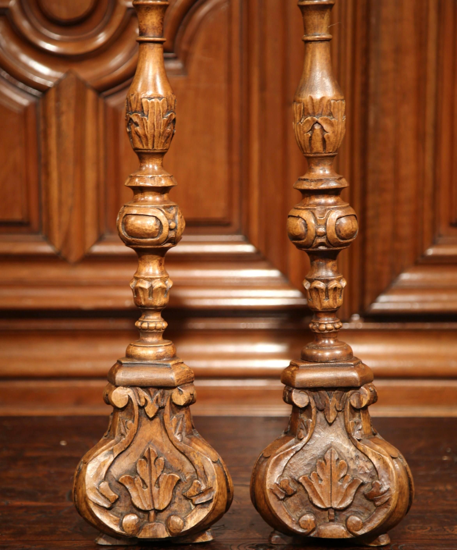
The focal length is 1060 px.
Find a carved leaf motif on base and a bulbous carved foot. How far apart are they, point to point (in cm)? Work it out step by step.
Carved leaf motif on base: at (150, 483), depth ≈ 101.6 cm
Bulbous carved foot: at (332, 471), depth ≈ 101.6 cm
Gap across the image ≈ 17.5 cm
Depth gap = 101.6 - 101.6 = 0.0 cm
Total distance = sqrt(gap across the image^2 + depth gap^2) = sqrt(17.5^2 + 0.0^2) = 17.5 cm
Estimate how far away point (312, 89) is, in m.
1.011
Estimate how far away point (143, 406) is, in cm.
102.6
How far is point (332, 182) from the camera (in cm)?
102.2
